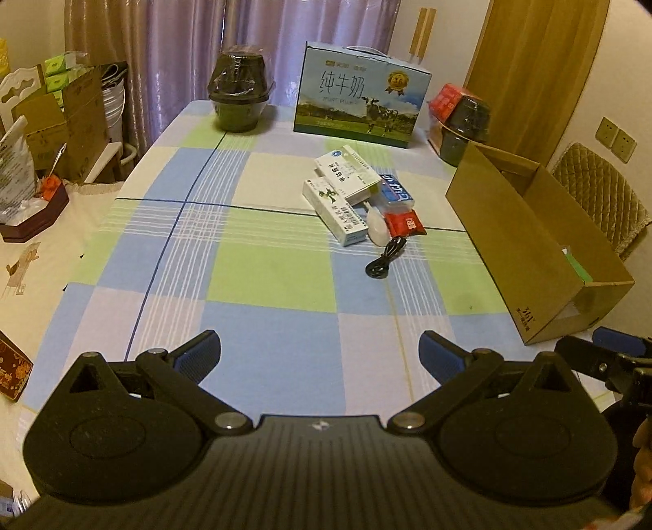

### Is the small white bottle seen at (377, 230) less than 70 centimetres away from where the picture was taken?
yes

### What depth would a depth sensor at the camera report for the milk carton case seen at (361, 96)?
56.9 centimetres or so.

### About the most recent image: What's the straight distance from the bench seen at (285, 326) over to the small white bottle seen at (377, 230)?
19.6 centimetres

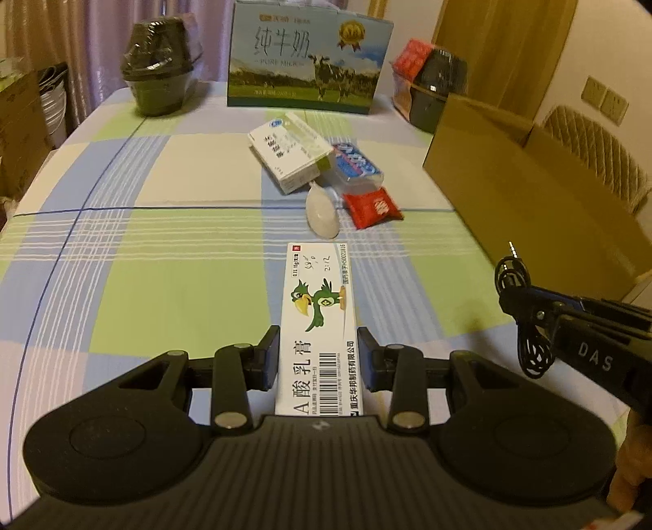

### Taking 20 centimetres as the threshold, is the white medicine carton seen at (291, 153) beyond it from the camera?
yes

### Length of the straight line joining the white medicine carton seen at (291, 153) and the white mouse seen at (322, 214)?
Roughly 8.8 centimetres.

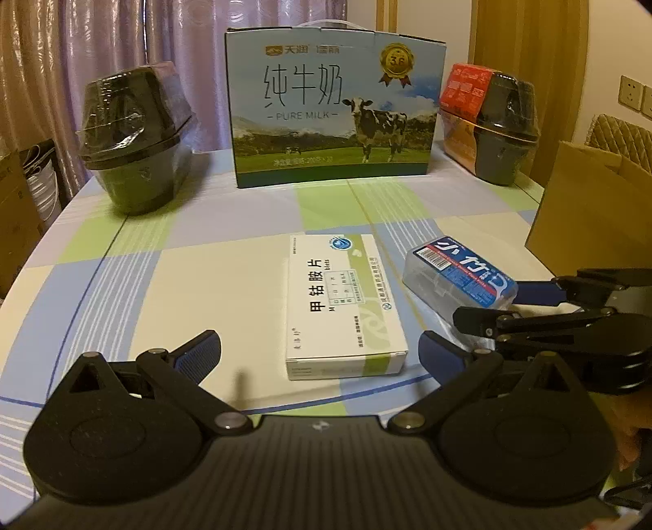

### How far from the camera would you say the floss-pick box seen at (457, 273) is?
About 20.3 centimetres.

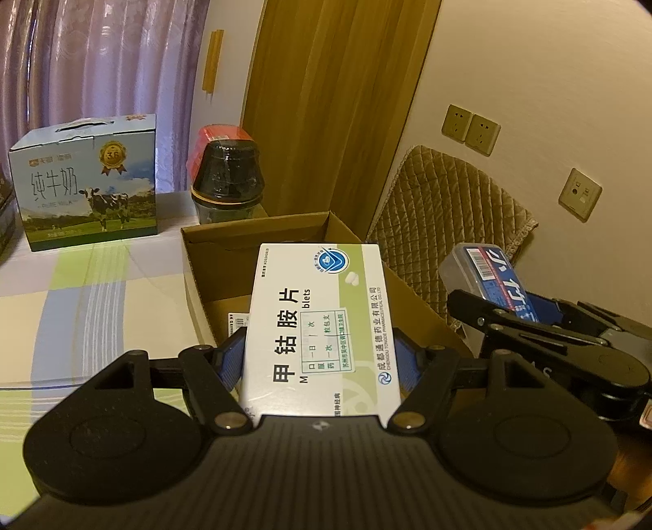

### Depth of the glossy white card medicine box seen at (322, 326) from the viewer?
The glossy white card medicine box seen at (322, 326) sits about 13.8 centimetres away.

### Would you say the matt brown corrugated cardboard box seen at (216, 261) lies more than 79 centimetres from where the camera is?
no

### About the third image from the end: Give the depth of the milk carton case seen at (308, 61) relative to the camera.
Estimated at 43.7 centimetres.

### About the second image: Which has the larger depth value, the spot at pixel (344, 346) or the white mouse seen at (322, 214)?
The white mouse seen at (322, 214) is further.

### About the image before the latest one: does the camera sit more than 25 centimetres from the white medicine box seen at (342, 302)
no

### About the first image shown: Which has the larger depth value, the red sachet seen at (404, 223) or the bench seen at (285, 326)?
Farther: the red sachet

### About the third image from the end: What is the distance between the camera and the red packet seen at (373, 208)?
31.9 centimetres, roughly.

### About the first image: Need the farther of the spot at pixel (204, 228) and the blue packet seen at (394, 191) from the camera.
Farther: the blue packet seen at (394, 191)

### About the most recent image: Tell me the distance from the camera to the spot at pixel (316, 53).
About 57.8 centimetres from the camera.

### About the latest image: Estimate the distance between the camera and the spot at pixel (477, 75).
Looks like 60.1 centimetres.

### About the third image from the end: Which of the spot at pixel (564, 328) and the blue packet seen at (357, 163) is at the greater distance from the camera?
The blue packet seen at (357, 163) is the more distant one.

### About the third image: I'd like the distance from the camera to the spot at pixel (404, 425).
Roughly 5.8 centimetres from the viewpoint.

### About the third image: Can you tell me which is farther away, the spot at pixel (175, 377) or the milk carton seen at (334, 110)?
It would be the milk carton seen at (334, 110).

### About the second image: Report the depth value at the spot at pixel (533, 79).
Approximately 65.8 centimetres.

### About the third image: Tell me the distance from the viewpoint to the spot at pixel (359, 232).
29.6 centimetres.

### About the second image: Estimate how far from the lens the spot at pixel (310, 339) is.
Its depth is about 13.8 centimetres.

